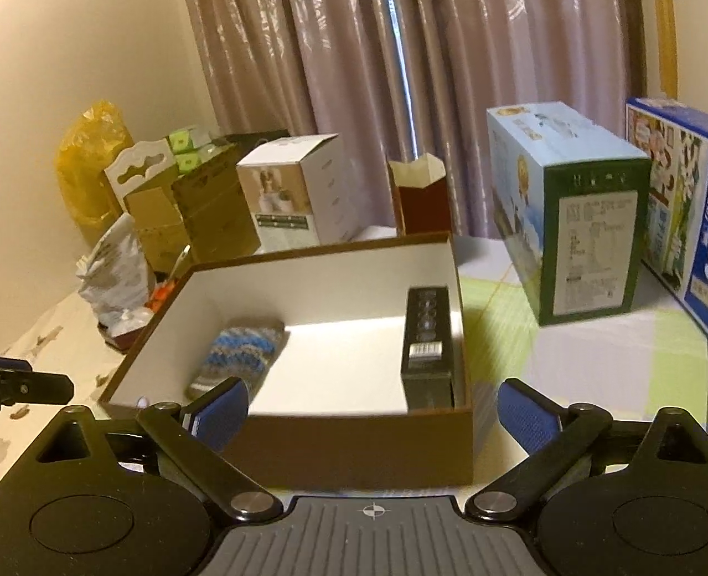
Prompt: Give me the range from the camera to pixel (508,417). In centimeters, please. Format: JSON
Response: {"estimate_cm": 11.6}

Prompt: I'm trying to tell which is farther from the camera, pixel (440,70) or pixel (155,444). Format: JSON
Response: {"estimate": "pixel (440,70)"}

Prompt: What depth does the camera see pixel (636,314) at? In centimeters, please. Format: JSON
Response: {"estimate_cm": 42.5}

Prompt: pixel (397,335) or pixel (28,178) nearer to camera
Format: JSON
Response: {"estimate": "pixel (397,335)"}

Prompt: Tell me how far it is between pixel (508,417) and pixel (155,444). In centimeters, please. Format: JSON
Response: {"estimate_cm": 9.8}

